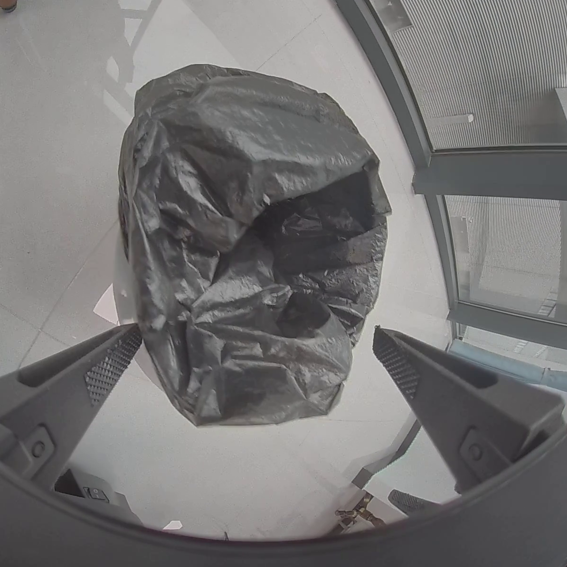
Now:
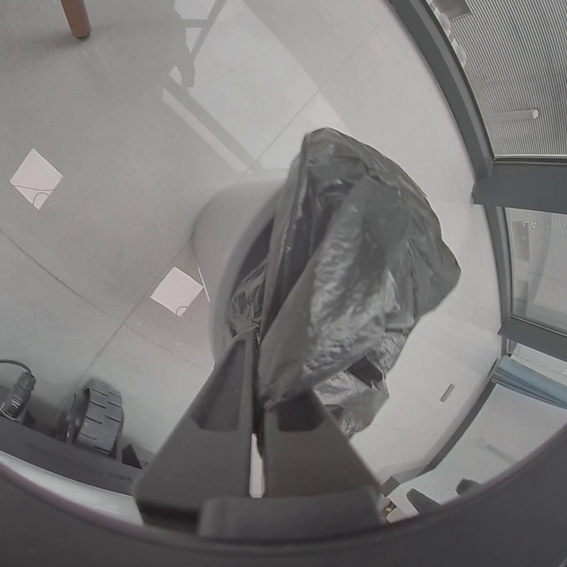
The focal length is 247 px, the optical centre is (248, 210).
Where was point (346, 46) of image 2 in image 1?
[286, 37]
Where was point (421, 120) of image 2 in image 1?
[361, 114]
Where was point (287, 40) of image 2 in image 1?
[225, 26]
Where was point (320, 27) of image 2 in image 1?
[260, 16]
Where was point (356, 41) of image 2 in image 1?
[296, 33]
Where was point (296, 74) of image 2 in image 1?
[233, 60]
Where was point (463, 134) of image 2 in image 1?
[402, 128]
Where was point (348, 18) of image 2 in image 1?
[289, 10]
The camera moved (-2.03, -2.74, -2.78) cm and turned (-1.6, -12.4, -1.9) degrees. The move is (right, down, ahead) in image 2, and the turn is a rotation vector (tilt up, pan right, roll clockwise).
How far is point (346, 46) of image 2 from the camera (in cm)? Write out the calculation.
Same point in image 1: (286, 37)
Lens distortion: too large to triangulate
Depth by eye ≈ 43.1 cm
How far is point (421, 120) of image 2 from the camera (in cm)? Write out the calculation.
Same point in image 1: (361, 114)
Lens distortion: too large to triangulate
Depth by eye ≈ 53.9 cm
